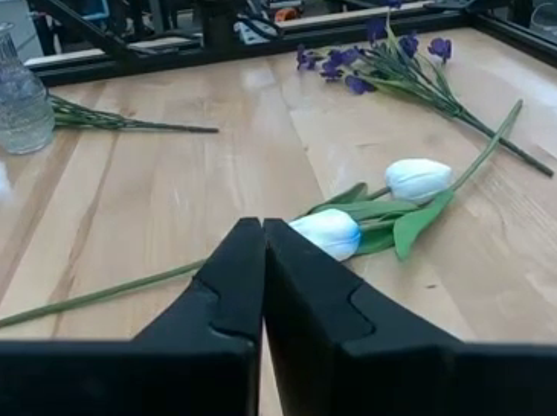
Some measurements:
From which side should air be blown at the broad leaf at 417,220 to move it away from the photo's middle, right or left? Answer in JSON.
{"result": "left"}
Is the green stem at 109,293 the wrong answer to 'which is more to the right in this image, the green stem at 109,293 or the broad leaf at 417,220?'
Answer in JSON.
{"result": "yes"}
